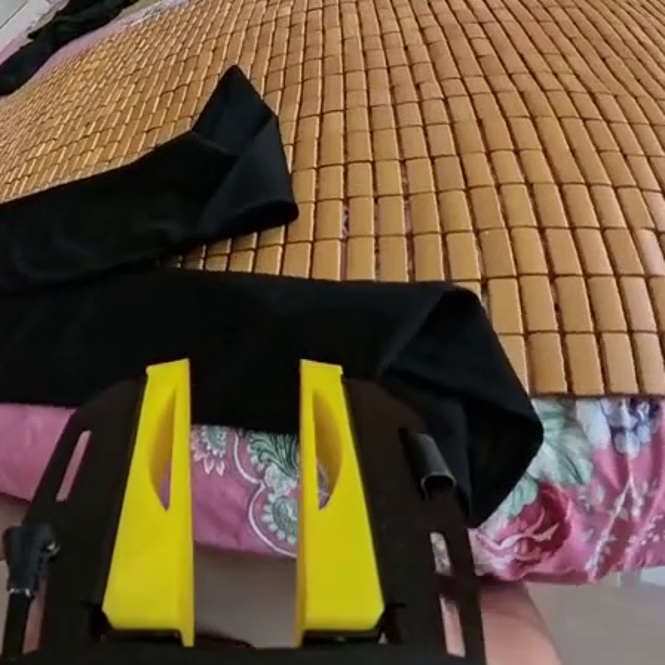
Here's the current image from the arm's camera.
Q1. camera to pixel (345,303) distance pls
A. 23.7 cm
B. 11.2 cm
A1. A

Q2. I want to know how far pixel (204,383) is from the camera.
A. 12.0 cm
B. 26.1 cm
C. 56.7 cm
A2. B

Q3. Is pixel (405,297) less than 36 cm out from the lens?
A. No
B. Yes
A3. B

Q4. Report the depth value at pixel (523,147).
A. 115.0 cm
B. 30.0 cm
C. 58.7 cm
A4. B

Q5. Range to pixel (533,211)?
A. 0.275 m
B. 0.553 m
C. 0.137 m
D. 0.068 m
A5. A

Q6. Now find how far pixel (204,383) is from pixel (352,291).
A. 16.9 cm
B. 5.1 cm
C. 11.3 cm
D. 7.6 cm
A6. C

